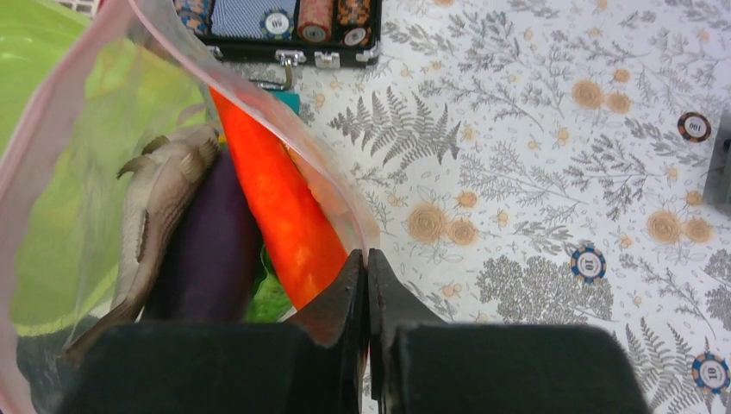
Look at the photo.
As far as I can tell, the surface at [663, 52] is 0.48m from the camera.
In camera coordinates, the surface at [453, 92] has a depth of 0.46m.
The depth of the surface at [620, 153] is 0.45m.
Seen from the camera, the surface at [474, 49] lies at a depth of 0.47m.
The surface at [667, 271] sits 0.42m from the camera.
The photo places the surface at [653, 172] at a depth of 0.45m.
